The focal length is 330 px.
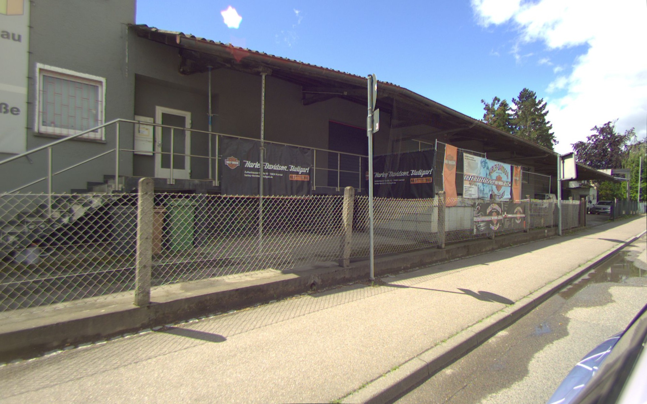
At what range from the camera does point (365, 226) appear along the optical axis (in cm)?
1123

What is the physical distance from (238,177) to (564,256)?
847cm

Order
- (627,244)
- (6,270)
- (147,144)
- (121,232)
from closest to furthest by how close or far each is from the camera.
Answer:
(6,270) < (121,232) < (147,144) < (627,244)

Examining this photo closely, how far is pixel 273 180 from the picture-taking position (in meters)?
8.74

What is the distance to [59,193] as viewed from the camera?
7.09m

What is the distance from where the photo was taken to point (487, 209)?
896cm

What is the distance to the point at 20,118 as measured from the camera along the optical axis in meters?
6.70

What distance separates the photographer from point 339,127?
13168 millimetres

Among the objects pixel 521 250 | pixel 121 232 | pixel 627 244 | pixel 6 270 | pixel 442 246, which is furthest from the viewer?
pixel 627 244

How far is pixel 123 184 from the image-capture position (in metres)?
6.49

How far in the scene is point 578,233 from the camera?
47.1ft

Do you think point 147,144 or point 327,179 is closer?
point 147,144

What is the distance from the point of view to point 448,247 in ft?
25.0

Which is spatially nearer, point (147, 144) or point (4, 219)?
point (4, 219)

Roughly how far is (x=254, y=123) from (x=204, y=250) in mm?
4670

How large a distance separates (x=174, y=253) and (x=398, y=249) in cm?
489

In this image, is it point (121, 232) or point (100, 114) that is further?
point (100, 114)

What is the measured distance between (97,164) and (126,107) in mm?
1468

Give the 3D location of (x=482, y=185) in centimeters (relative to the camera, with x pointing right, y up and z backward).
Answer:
(560, 43, -1144)

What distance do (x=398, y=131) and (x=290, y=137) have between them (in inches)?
241

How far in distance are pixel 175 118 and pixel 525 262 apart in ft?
34.3

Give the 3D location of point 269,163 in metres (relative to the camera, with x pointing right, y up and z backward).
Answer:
(-1.29, 0.86, -8.65)

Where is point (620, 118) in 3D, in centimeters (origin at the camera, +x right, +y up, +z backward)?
(5790, 1482, -6429)
